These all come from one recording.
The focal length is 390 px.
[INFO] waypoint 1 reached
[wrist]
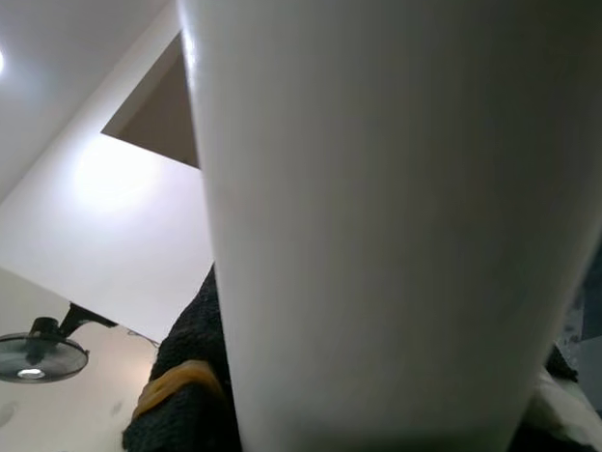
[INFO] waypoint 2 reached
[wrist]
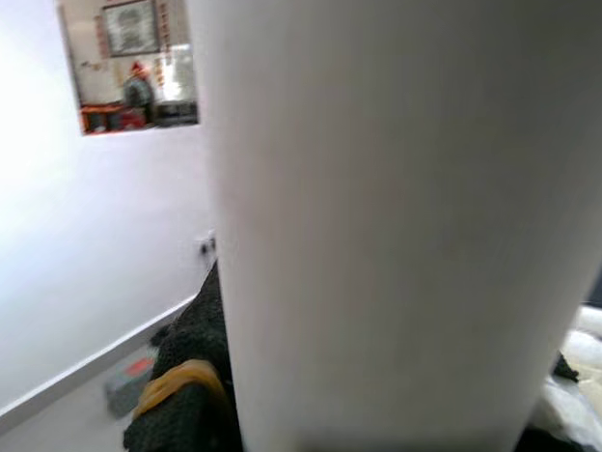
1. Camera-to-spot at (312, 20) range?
About 4.4 cm.
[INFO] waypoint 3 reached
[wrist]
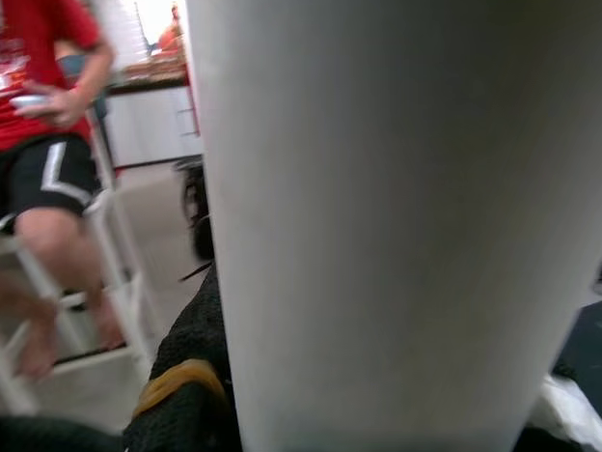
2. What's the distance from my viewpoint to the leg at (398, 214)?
About 4.5 cm.
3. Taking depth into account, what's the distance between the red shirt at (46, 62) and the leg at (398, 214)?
About 117.2 cm.
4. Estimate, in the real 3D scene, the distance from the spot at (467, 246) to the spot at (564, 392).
About 3.9 cm.
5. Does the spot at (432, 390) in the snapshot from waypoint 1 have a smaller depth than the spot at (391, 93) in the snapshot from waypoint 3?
No.
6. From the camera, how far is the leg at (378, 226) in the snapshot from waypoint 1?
About 4.9 cm.
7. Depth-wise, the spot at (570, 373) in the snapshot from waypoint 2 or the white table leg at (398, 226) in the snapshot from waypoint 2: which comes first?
The white table leg at (398, 226) in the snapshot from waypoint 2.
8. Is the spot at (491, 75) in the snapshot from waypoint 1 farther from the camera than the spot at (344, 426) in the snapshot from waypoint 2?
No.
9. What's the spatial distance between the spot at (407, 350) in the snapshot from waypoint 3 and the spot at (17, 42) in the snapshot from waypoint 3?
About 116.8 cm.
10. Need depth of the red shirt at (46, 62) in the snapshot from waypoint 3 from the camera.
About 95.0 cm.
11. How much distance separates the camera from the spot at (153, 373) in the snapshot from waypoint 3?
About 6.6 cm.
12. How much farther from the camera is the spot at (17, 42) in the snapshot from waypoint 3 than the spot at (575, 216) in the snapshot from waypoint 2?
85.7 cm.
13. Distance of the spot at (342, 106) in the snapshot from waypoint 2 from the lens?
About 4.6 cm.
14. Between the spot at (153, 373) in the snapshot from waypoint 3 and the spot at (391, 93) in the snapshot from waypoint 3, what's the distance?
About 5.8 cm.
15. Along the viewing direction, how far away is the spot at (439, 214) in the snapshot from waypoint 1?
About 4.7 cm.
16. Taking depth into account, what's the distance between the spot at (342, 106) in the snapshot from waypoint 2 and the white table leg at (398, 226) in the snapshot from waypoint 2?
About 1.6 cm.
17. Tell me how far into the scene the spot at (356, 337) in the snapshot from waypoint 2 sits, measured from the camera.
About 5.6 cm.
